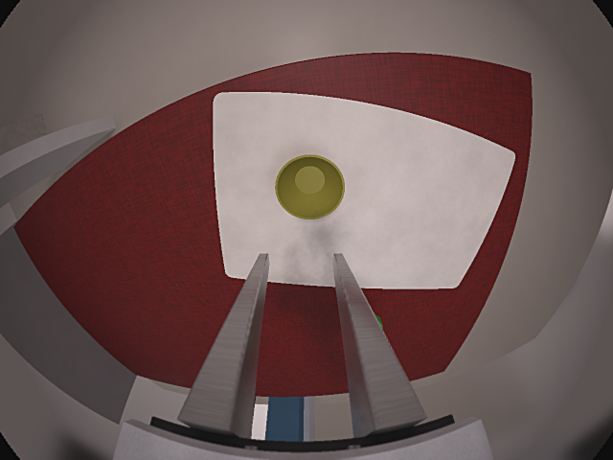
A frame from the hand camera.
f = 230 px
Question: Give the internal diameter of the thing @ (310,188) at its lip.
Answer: 8.0 centimeters

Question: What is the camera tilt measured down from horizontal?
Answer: 59 degrees

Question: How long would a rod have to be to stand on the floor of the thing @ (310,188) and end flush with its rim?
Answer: 3.2 centimeters

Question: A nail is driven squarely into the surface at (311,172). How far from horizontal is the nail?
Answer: 90 degrees

